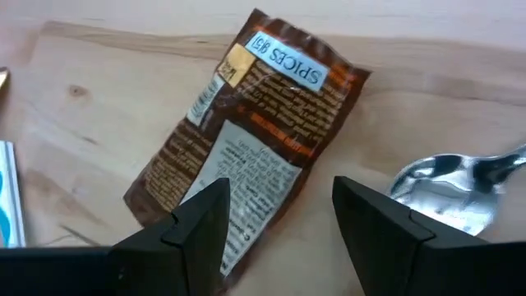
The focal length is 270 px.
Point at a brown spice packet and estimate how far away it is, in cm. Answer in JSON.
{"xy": [247, 135], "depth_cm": 12.1}
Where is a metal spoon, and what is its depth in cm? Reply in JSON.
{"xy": [460, 185], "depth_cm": 9.9}
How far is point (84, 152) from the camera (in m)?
0.173
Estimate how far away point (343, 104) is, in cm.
11.4
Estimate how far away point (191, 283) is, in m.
0.064
